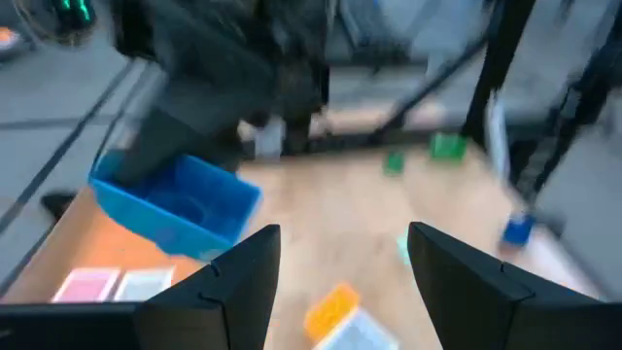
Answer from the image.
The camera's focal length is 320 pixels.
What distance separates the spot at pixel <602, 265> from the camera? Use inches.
~52.5 inches.
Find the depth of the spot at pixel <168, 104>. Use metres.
~0.144 metres.
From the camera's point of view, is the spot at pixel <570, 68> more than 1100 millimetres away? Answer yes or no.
Yes.
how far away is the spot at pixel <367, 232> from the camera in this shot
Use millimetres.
~490 millimetres.
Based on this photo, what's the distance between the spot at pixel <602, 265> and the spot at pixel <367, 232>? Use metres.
~1.456 metres.
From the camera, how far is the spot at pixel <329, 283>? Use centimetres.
~42.7 centimetres.
